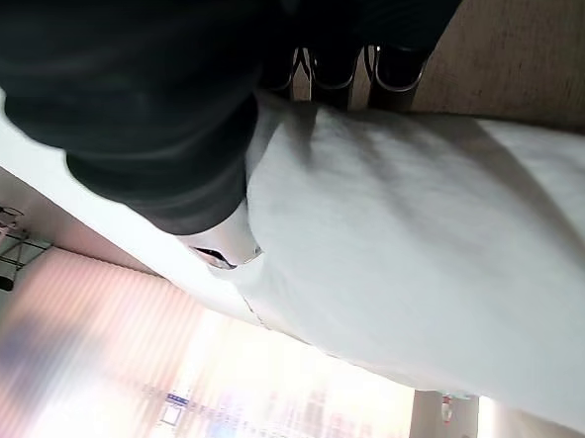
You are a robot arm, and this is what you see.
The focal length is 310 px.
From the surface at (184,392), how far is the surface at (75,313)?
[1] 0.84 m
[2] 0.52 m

[1]

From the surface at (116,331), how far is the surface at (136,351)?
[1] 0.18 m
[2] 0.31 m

[1]

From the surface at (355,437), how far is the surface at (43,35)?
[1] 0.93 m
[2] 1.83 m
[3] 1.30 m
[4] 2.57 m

[2]

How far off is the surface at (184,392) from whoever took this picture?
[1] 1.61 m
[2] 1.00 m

[1]

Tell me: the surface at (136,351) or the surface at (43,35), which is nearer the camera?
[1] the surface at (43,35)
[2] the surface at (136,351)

[1]

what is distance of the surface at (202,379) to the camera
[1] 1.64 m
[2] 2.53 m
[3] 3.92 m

[1]

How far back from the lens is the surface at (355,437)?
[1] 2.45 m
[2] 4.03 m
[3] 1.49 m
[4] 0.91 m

[3]

